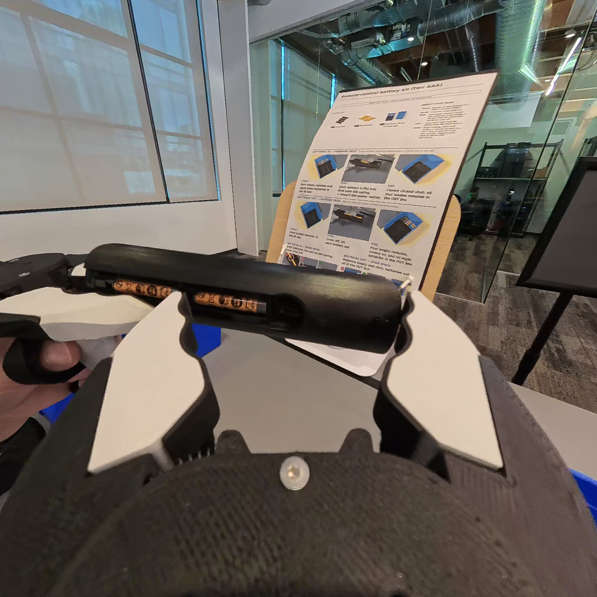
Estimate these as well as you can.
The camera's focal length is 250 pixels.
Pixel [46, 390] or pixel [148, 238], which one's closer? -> pixel [46, 390]
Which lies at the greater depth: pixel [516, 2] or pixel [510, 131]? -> pixel [510, 131]
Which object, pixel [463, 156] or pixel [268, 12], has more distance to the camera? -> pixel [268, 12]
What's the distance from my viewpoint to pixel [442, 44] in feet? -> 12.5 feet
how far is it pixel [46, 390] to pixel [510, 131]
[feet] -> 21.7 feet
